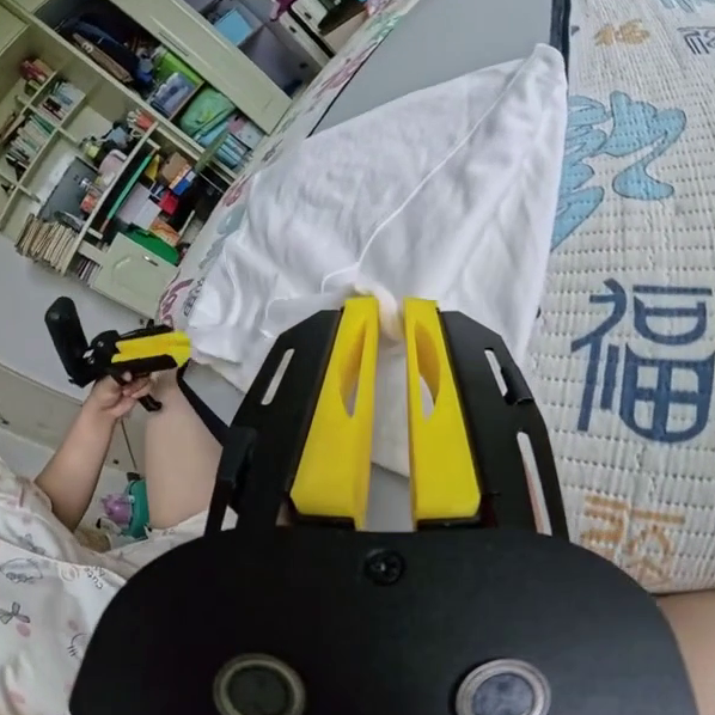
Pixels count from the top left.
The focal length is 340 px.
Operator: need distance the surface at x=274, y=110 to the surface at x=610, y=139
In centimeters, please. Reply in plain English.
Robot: About 292.2 cm.
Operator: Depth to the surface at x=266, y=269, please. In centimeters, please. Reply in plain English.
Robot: Somewhere near 39.8 cm.
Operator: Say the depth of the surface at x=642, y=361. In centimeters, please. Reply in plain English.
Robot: It's about 13.7 cm away.
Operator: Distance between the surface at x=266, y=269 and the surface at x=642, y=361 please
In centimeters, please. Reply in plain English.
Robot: It's about 38.6 cm.
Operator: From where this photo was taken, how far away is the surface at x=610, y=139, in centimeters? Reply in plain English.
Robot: It's about 17.5 cm away.
